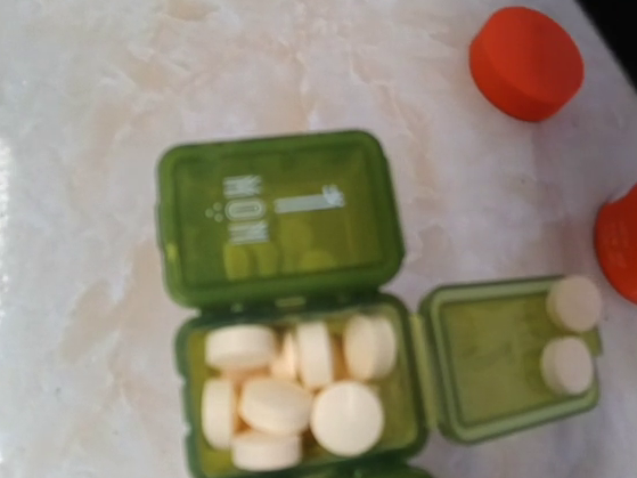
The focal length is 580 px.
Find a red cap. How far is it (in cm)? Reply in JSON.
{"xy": [525, 62], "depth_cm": 23.9}
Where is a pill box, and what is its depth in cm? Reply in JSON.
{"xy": [280, 235], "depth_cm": 9.4}
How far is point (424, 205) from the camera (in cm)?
22.6
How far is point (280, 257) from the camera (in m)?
0.094
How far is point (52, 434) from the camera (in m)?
0.172
